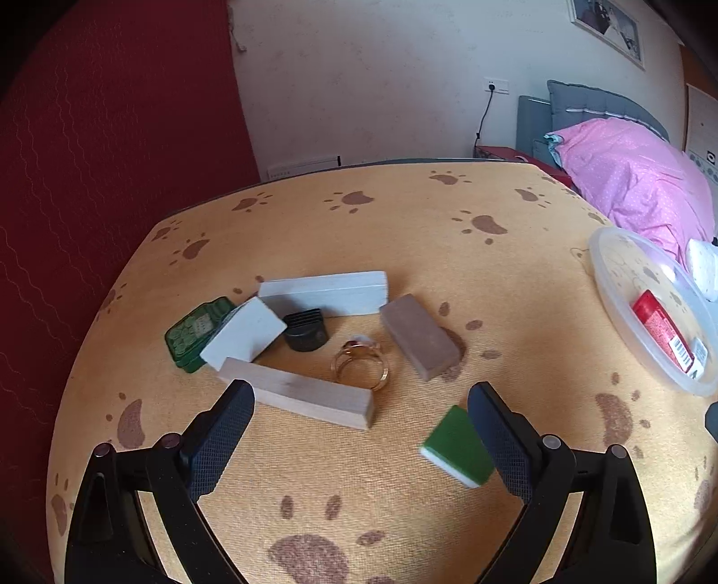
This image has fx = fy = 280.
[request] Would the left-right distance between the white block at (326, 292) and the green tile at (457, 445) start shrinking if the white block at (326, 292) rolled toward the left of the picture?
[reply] No
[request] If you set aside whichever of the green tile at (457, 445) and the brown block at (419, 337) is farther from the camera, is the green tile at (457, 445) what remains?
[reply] Yes
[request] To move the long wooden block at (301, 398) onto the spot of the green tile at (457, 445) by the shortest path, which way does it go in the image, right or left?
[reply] Right
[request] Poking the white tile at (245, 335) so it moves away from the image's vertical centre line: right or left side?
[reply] Right
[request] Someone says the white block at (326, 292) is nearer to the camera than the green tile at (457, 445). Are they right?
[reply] No
